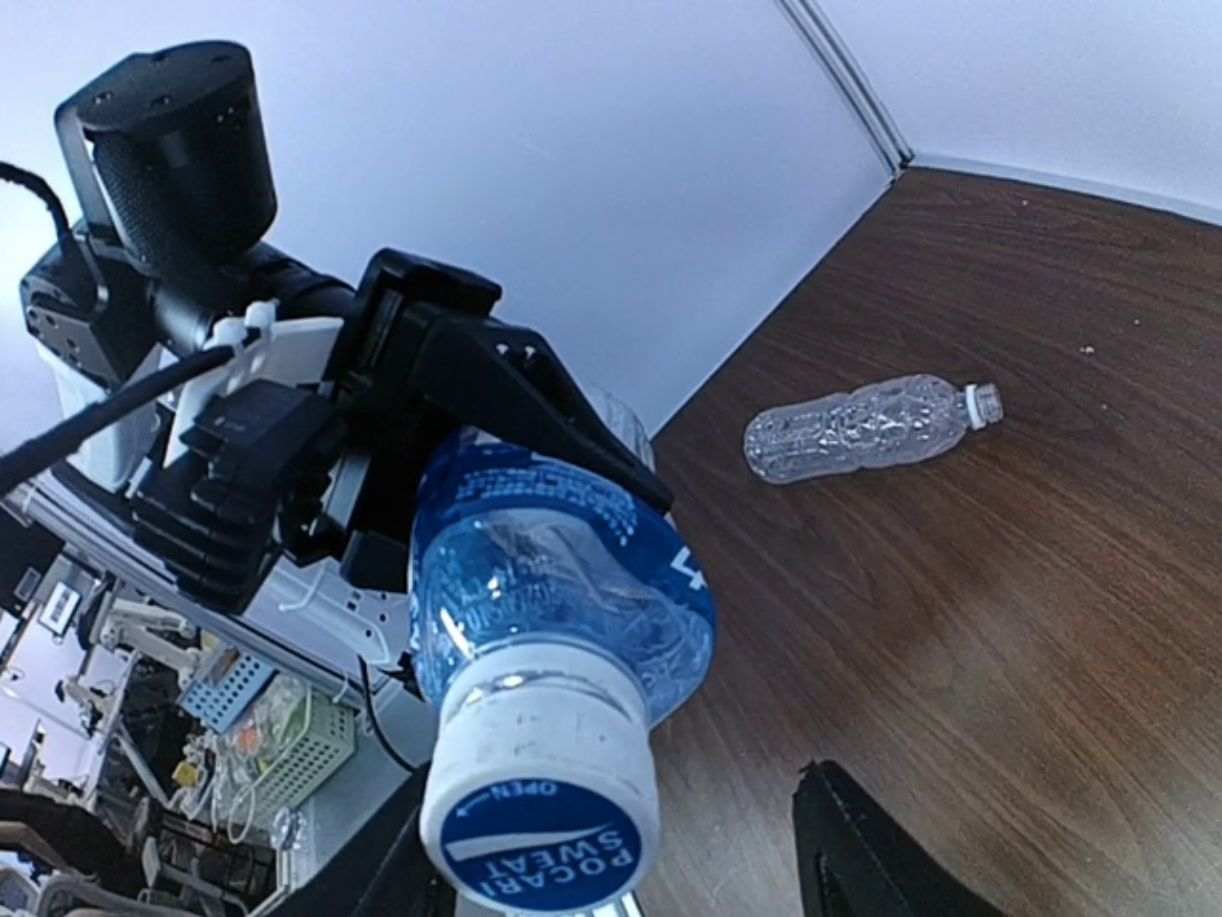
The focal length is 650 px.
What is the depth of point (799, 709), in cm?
41.1
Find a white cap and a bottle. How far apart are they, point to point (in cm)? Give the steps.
White cap: at (541, 822), depth ≈ 6.5 cm
Bottle: at (902, 421), depth ≈ 43.8 cm
Difference across the image ≈ 22.2 cm
Depth difference = 43.8 − 6.5 = 37.3 cm
Total distance = √(difference across the image² + depth difference²) = √(22.2² + 37.3²) = 43.4 cm
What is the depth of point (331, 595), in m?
0.465
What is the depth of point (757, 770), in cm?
40.4
